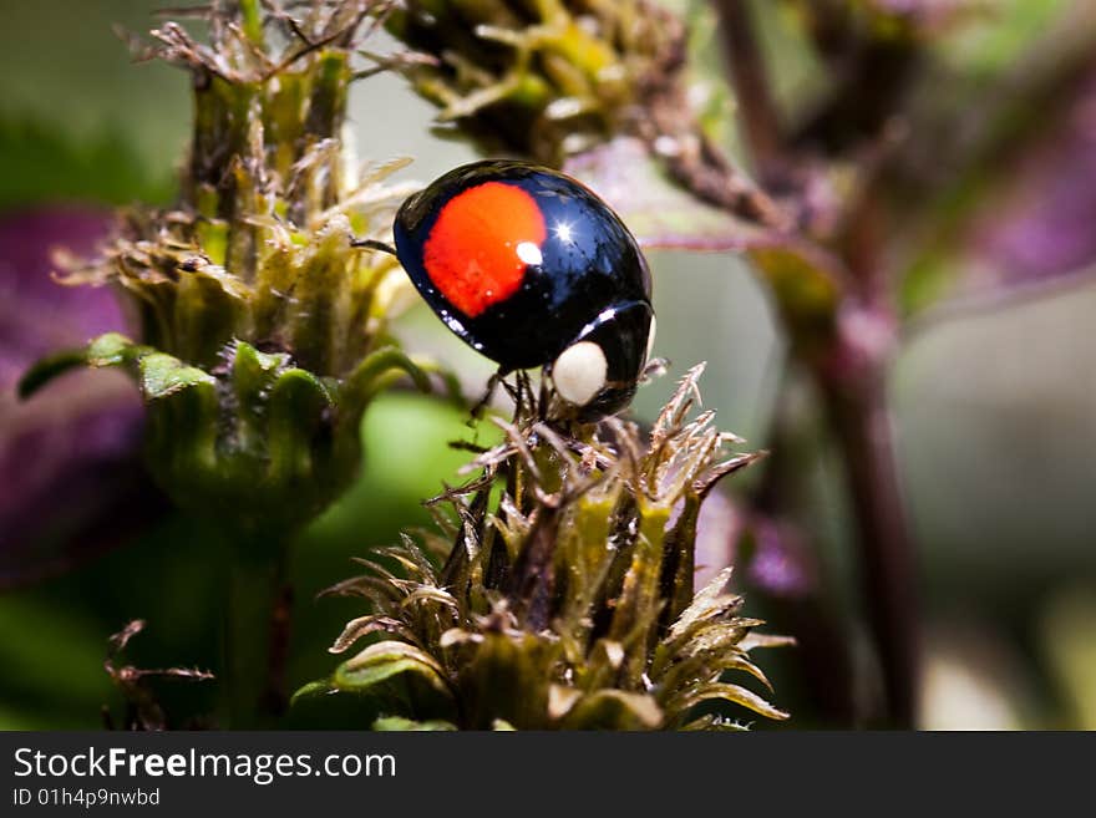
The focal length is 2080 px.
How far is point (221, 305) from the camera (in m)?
0.04
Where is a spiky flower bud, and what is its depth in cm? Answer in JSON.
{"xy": [558, 592], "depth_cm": 3.9}
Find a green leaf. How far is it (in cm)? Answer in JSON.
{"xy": [80, 357], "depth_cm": 4.5}
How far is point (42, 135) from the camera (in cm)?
6.4
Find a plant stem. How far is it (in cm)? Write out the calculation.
Pixel: (879, 534)
Opposite edges: (857, 380), (909, 726)
Span in the image = √((909 − 857)² + (726 − 380)²) = 350 px
Real span ≈ 1.0 cm
Depth = focal length × real span ÷ span in the image = 2080 × 1.0 ÷ 350 = 5.9 cm
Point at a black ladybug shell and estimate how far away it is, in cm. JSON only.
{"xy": [527, 265], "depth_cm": 4.3}
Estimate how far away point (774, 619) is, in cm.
6.2
